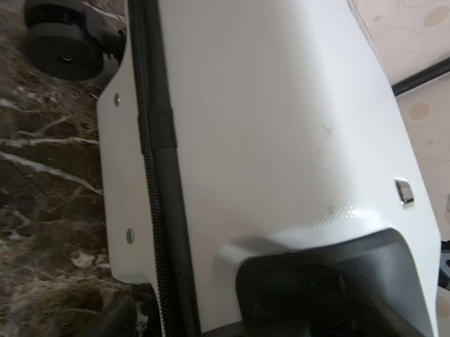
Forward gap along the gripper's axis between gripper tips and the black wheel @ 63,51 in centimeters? 15.5
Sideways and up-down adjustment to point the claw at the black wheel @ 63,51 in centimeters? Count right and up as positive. -15.0, +7.9
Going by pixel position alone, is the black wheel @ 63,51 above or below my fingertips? above
